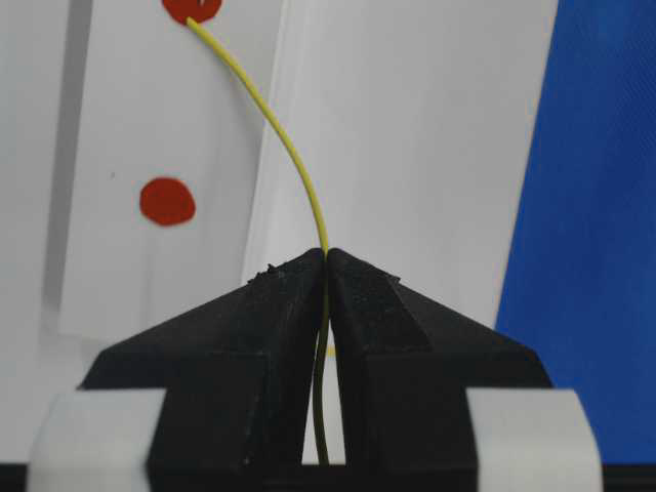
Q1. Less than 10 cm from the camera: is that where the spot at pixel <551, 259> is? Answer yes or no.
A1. no

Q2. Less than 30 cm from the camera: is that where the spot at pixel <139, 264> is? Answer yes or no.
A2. yes

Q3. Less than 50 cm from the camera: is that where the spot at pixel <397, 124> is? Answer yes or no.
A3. yes

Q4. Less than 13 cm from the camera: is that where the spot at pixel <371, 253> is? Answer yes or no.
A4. no

